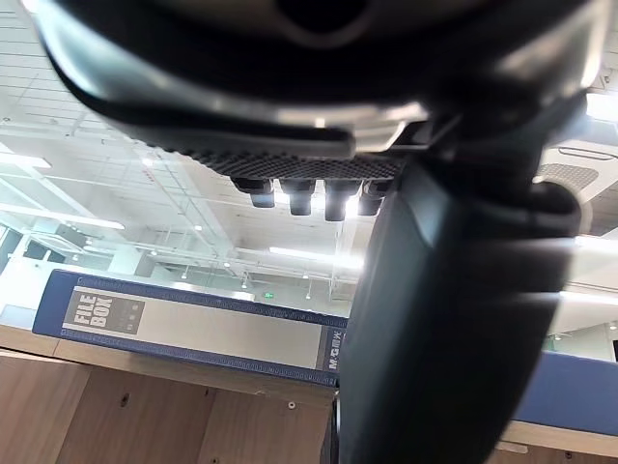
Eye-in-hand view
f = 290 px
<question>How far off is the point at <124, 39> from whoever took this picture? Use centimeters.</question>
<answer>Approx. 3.8 cm</answer>
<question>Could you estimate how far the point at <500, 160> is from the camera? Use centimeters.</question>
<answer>Approx. 4.5 cm</answer>
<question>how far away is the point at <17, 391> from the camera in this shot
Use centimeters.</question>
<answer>Approx. 17.7 cm</answer>
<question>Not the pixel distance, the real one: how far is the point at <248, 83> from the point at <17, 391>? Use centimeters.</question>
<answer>Approx. 25.3 cm</answer>
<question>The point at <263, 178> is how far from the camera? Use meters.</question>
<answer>Approx. 0.091 m</answer>
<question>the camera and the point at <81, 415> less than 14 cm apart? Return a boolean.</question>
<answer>False</answer>
